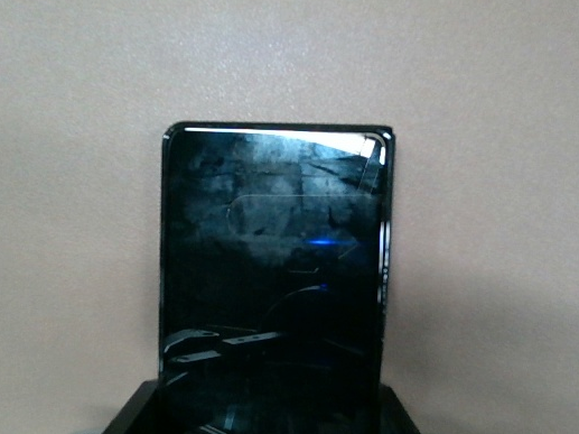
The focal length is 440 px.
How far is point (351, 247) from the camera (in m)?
0.132
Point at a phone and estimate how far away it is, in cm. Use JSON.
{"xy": [277, 210], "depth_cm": 13.2}
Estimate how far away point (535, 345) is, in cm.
14.3
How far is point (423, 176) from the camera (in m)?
0.140
